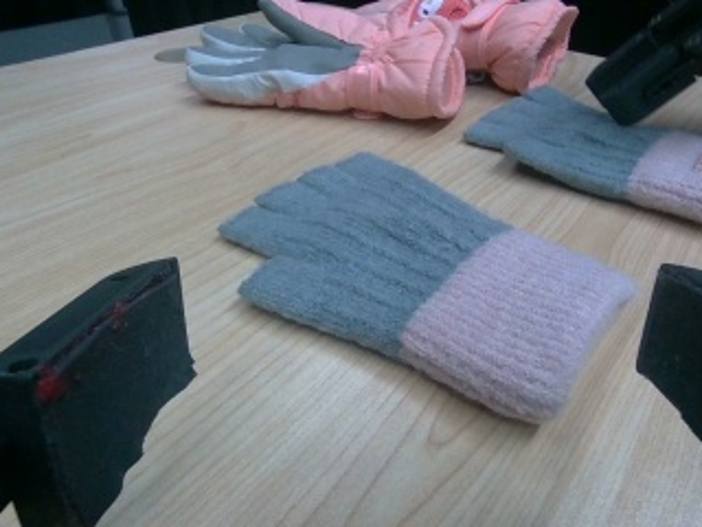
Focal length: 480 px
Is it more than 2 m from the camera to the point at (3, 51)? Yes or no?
No
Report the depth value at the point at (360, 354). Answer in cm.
16.4 cm
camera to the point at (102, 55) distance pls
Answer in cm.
43.9 cm
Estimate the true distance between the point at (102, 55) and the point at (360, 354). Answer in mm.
421 mm
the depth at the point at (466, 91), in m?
0.362 m
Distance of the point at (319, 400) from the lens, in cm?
15.0 cm
